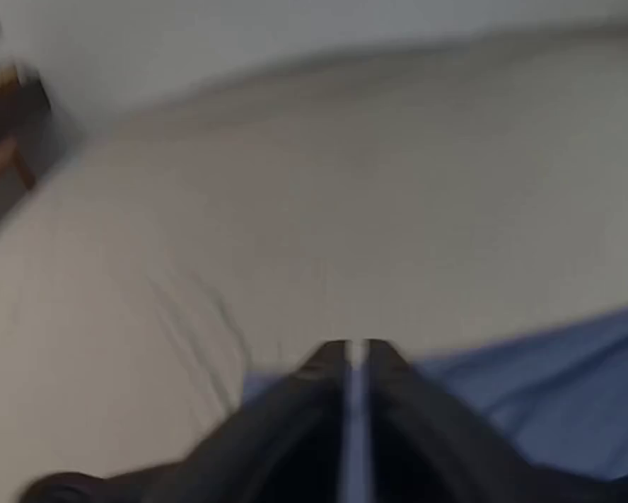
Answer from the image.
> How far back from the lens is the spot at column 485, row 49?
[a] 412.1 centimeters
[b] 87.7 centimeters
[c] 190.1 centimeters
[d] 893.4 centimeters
[b]
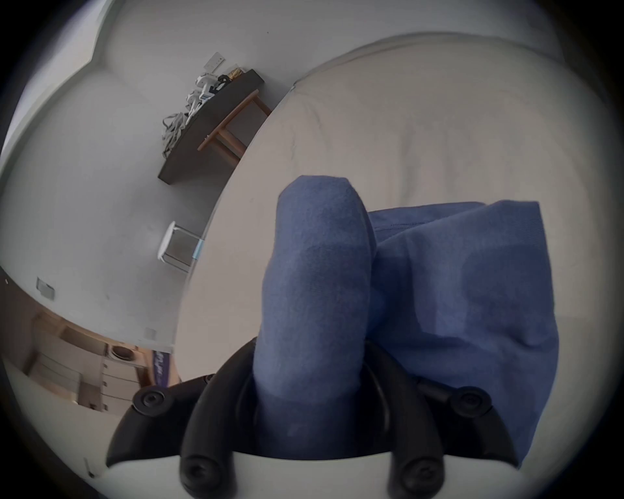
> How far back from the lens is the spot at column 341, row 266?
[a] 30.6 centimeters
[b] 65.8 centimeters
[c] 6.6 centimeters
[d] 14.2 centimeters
[c]
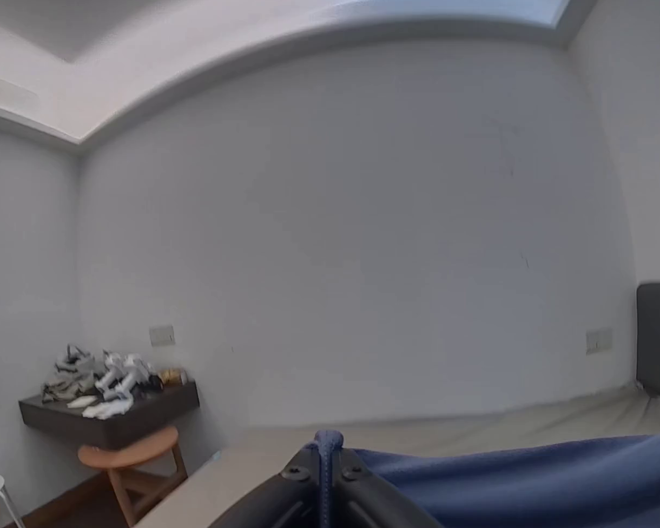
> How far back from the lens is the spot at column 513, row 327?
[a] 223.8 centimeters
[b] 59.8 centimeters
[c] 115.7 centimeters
[c]
